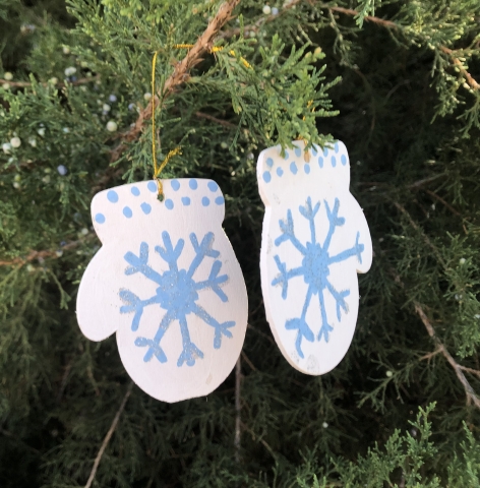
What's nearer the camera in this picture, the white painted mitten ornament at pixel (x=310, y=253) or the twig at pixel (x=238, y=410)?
the white painted mitten ornament
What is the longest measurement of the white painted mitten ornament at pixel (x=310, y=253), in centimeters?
8.7cm
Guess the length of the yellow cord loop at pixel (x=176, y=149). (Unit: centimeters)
6.0cm
